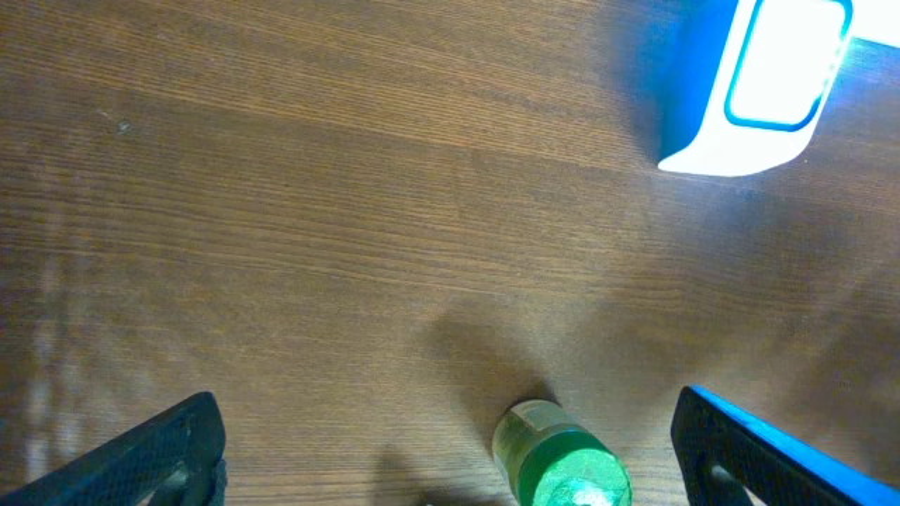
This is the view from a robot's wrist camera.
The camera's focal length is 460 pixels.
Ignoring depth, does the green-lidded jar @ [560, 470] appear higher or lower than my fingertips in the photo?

lower

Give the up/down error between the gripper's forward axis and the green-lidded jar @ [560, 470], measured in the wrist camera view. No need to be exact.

down 163 mm

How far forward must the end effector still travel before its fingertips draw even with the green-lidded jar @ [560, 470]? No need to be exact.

roughly 116 mm

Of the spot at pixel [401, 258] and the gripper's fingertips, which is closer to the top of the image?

the spot at pixel [401, 258]

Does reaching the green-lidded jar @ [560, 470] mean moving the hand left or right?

right

